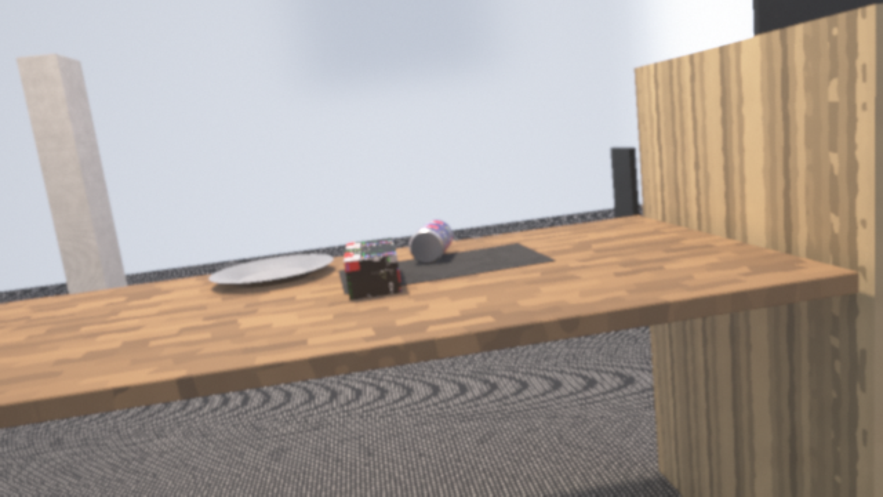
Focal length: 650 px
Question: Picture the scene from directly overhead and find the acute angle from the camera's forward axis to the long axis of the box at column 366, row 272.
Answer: Approx. 5°.

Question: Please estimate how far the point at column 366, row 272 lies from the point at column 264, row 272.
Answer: Approx. 0.388 m.

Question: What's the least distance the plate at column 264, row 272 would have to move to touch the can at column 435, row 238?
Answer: Approx. 0.155 m.

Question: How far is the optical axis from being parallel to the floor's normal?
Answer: Approx. 80°.

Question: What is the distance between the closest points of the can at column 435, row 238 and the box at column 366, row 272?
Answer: Approx. 0.036 m.

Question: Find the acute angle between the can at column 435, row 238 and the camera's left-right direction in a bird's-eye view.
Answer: Approx. 80°.

